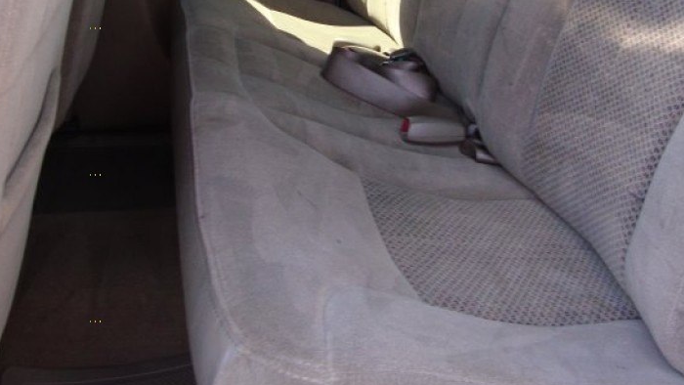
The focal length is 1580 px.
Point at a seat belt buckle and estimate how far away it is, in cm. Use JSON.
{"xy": [432, 130], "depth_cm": 204.9}
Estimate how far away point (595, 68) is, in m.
1.783
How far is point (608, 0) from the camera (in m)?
1.801
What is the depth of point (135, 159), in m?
2.620
